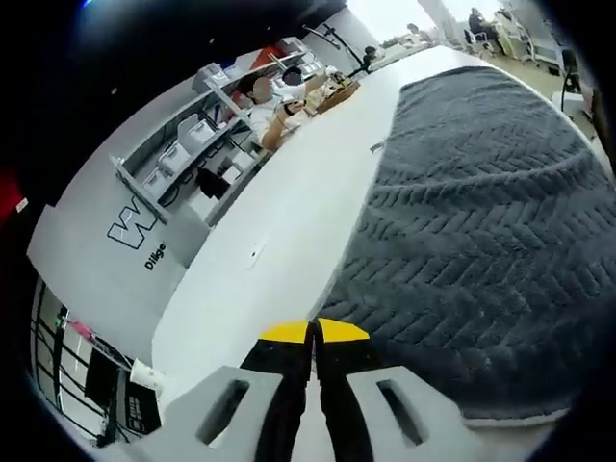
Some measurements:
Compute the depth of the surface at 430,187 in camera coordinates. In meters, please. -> 0.186 m or so.
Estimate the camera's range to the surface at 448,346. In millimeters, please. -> Its depth is about 93 mm.
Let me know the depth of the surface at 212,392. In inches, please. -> Its depth is about 1.7 in.
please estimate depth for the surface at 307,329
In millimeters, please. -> Around 100 mm.
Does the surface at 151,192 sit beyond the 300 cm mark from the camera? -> No.
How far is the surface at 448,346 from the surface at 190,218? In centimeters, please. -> Close to 180.9 cm.
